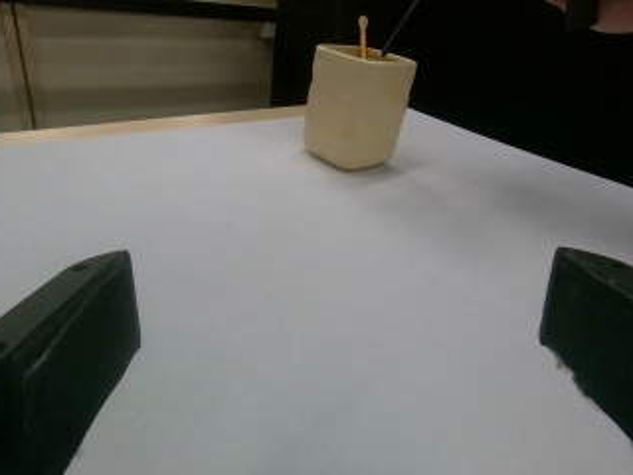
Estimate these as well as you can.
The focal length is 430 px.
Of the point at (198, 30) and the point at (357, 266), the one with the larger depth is the point at (198, 30).
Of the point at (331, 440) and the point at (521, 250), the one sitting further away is the point at (521, 250).
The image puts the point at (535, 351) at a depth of 10.1 inches.
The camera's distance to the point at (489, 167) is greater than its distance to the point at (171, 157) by 5.1 inches.
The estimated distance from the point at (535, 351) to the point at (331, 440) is 5.6 inches.
